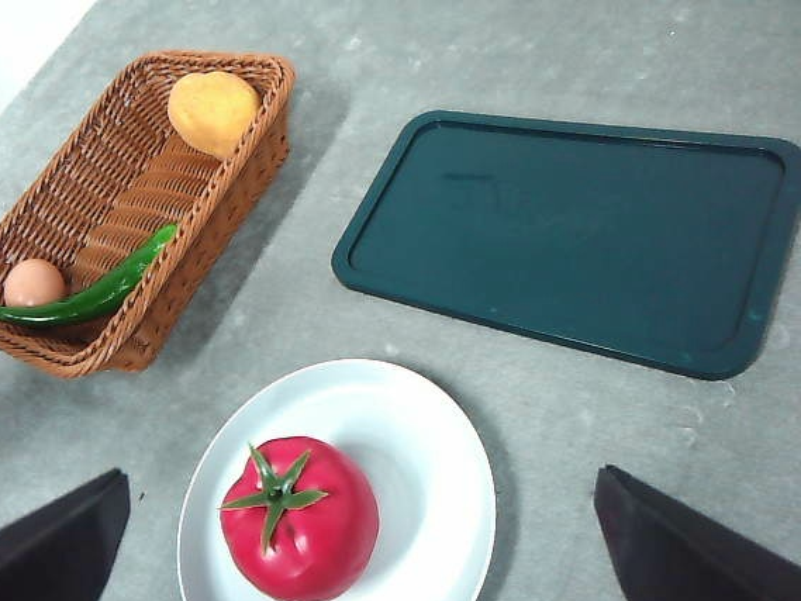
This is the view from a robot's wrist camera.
fingertips to the long green chilli pepper, forward component along the gripper's axis only?
a) 485mm
b) 334mm
=> b) 334mm
Tell me the sideways distance I'd have to cover to line up with the long green chilli pepper.
a) 195mm to the right
b) 195mm to the left
=> b) 195mm to the left
